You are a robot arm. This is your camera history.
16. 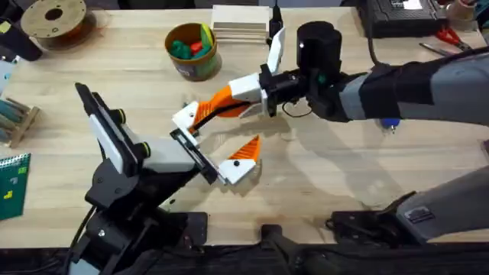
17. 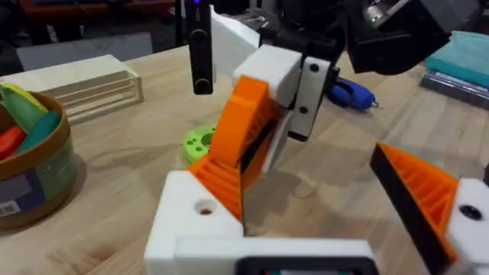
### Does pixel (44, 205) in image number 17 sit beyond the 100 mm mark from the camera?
yes

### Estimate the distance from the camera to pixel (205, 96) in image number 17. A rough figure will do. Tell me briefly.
I'd say 553 mm.

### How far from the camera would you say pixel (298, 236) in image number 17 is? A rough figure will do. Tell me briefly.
It's 327 mm away.

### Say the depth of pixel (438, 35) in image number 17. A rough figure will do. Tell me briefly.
That's 254 mm.

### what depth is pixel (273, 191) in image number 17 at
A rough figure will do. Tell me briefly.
Approximately 379 mm.

